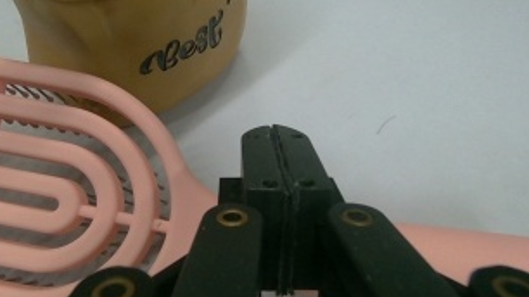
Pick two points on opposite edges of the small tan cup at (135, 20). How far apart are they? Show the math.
Real size ≈ 7.2 cm
Opposite edges: (23, 20), (242, 20)
Size in pixels = 242 − 23 = 219 px
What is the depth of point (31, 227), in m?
0.095
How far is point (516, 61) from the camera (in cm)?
16.4
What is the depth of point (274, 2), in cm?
18.2
